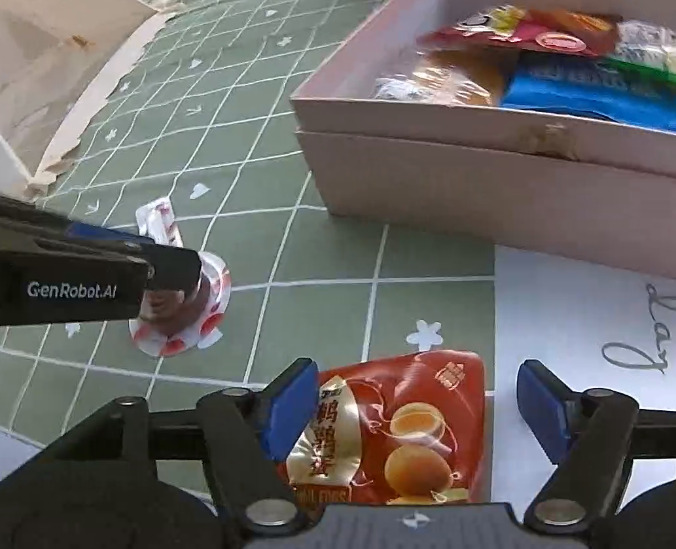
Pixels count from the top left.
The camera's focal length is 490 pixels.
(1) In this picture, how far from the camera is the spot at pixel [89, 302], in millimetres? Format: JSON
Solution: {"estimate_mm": 134}
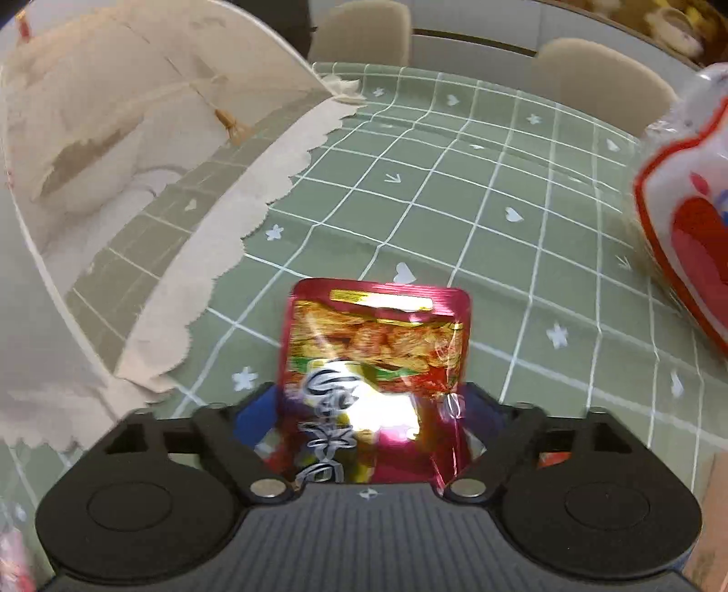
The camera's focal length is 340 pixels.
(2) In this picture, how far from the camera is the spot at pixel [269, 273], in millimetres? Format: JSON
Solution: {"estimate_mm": 214}
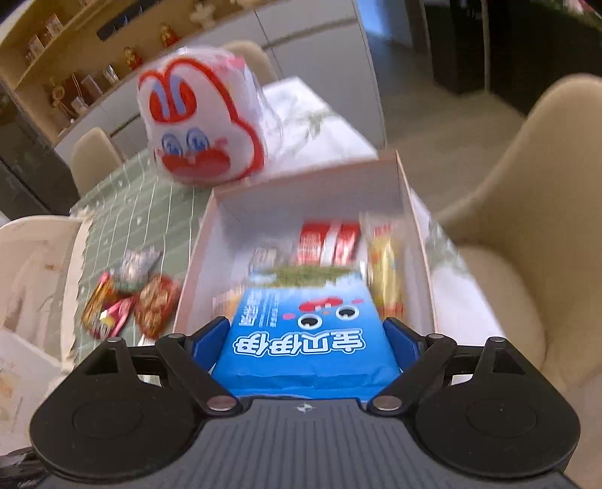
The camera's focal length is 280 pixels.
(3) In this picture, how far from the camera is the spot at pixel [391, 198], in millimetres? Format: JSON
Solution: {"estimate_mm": 272}
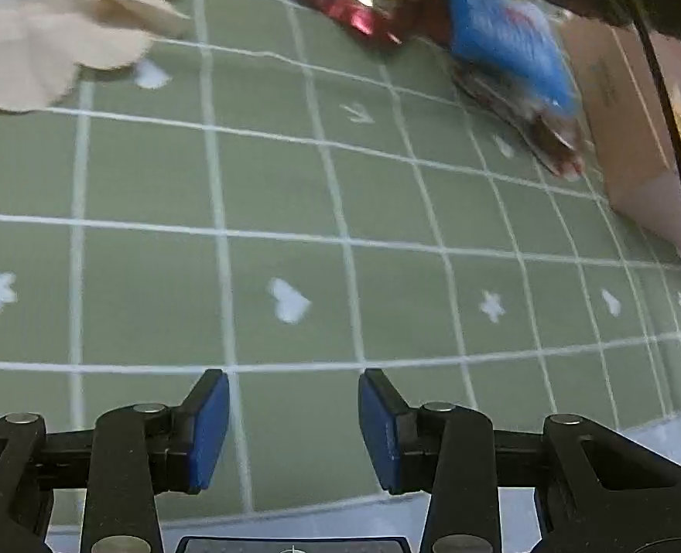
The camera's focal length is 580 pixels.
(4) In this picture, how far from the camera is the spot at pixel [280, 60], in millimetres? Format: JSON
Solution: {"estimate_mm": 260}
